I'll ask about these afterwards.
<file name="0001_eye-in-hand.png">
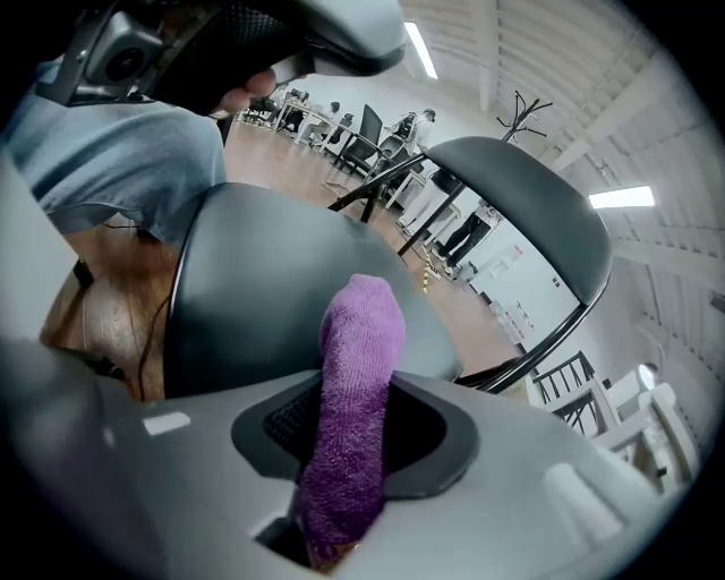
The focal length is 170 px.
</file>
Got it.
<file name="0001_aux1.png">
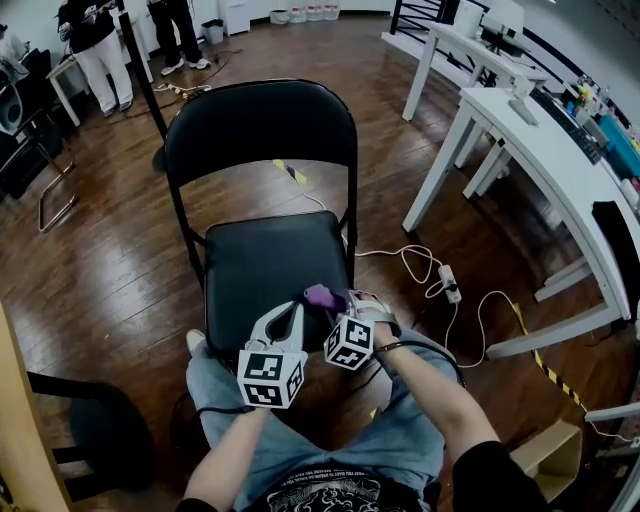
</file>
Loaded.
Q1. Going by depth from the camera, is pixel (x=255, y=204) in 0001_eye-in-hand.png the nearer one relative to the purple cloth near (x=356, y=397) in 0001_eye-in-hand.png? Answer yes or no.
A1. No

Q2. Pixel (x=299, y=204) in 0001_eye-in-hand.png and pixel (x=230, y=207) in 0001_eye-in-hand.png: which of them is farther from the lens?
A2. Pixel (x=299, y=204) in 0001_eye-in-hand.png

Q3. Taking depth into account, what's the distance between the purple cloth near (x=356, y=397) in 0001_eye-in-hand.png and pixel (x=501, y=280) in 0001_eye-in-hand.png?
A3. 3.754 metres

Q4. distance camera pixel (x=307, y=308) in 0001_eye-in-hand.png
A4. 0.156 metres

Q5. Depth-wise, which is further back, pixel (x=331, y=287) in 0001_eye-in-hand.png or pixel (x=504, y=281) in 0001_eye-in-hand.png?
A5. Pixel (x=504, y=281) in 0001_eye-in-hand.png

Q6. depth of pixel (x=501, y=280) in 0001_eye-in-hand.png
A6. 2.698 metres

